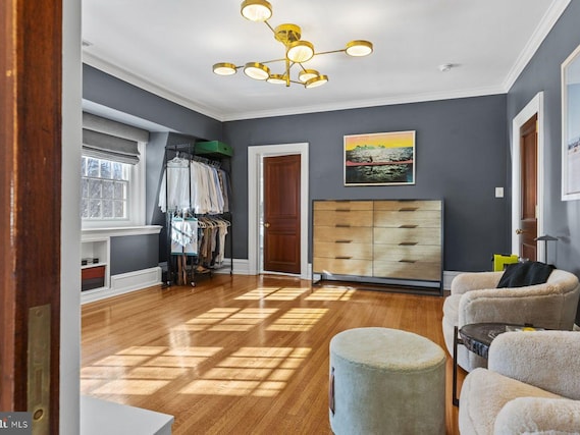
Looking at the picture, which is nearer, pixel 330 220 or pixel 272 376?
pixel 272 376

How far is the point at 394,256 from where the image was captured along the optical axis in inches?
182

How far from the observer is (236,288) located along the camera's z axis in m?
4.83

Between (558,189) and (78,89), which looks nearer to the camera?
(78,89)

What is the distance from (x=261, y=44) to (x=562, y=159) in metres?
2.68

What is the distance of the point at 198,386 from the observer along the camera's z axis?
2.14 metres

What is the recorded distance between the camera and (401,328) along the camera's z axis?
3.21 metres

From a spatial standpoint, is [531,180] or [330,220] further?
[330,220]

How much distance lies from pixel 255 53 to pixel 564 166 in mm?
2840

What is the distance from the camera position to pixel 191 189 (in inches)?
196

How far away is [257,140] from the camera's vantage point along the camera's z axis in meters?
5.79

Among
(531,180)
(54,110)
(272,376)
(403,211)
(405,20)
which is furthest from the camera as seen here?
(403,211)

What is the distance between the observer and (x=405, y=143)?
4.96 metres

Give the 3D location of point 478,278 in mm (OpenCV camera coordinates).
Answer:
(1474, 479, 2790)

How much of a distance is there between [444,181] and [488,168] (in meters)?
0.54

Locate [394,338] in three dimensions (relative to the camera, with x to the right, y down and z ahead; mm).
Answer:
(528, 611, 1794)

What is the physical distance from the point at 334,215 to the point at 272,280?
1.41 m

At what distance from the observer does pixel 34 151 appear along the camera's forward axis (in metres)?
0.35

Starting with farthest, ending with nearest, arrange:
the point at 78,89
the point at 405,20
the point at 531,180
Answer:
1. the point at 531,180
2. the point at 405,20
3. the point at 78,89

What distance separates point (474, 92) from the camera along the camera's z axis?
4636 millimetres

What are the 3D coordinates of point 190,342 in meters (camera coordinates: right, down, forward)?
(-0.81, 1.01, 2.86)

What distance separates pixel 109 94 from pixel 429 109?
4006mm

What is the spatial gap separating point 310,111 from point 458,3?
288cm
